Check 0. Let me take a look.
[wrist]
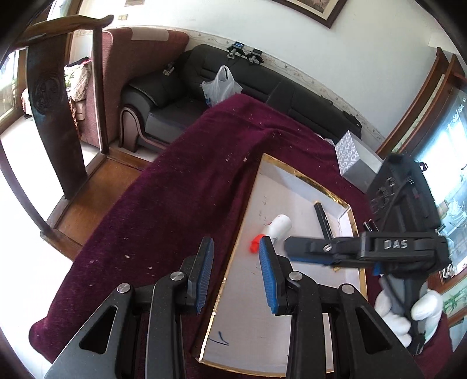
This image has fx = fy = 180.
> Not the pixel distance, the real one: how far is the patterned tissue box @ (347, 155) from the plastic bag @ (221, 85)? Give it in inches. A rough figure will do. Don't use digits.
Thirty-eight inches
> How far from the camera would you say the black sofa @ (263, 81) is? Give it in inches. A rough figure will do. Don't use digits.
Forty-eight inches
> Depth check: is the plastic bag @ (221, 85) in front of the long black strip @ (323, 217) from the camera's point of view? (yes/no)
No
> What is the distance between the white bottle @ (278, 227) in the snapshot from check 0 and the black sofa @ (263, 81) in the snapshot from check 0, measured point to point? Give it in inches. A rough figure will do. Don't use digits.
Fifty-five inches
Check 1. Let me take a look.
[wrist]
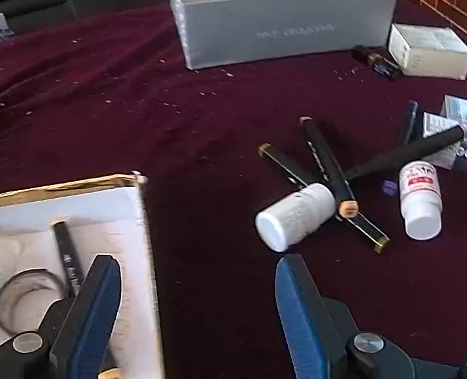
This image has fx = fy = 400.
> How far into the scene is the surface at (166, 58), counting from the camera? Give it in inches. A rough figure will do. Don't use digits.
Twenty inches
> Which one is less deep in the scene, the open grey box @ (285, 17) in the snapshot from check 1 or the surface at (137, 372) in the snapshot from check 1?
The surface at (137, 372) in the snapshot from check 1
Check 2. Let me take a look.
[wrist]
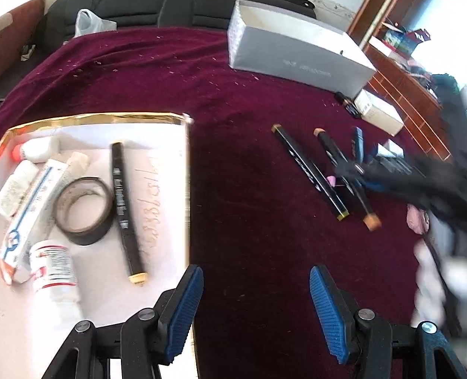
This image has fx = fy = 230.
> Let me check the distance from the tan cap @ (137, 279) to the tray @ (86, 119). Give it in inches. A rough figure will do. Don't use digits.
Seven inches
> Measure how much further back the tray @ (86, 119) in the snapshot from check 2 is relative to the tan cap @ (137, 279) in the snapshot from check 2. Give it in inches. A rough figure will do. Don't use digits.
Two inches
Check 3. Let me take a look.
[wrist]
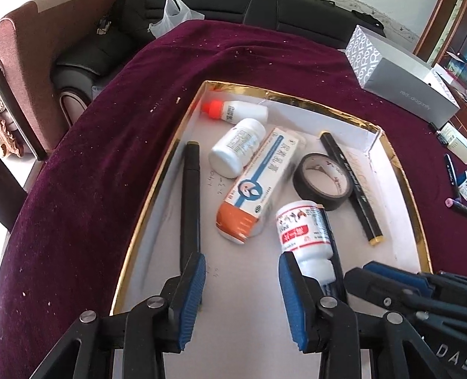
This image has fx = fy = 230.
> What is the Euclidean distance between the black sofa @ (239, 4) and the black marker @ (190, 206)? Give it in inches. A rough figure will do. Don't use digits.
Fifty-five inches
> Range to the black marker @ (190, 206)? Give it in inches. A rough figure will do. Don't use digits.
Seven inches
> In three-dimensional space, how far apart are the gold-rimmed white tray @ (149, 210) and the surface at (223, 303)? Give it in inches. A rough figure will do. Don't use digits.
Three inches
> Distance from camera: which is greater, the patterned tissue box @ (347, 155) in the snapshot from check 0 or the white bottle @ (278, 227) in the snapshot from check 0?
The patterned tissue box
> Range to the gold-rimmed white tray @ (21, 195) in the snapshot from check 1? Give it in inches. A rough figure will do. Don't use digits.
Twelve inches
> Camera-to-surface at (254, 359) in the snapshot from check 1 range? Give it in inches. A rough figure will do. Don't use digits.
Ten inches
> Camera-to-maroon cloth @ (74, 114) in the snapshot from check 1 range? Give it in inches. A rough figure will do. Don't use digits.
Seventeen inches
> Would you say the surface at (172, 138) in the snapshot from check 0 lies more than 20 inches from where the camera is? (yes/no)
Yes
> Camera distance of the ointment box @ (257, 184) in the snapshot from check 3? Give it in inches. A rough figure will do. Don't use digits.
Seven inches
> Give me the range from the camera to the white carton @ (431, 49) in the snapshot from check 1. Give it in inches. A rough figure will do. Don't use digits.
Eighteen inches
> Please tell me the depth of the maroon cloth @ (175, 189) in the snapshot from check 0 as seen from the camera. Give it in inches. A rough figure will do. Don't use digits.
Nine inches
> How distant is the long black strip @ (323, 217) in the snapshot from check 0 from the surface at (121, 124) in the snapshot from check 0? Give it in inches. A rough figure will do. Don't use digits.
Fifty-four inches
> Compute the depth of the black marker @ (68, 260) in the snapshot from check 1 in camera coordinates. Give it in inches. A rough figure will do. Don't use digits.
Eleven inches
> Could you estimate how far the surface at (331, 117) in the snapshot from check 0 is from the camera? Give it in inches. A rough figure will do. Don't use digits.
Fifty-two inches
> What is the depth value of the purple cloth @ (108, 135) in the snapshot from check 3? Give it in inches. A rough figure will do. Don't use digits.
Eight inches
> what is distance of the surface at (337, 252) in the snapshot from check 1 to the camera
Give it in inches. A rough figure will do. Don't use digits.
Twelve inches
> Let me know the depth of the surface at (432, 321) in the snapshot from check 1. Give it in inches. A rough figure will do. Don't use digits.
Ten inches
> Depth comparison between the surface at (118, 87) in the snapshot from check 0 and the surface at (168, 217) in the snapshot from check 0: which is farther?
The surface at (118, 87) in the snapshot from check 0
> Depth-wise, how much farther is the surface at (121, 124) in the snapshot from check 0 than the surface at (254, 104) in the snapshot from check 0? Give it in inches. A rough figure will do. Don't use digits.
Eighteen inches
